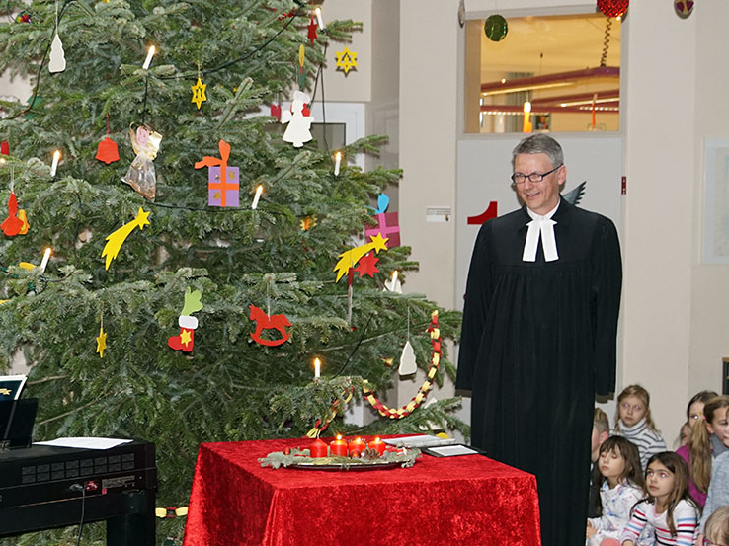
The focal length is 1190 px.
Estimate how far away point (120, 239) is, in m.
4.93
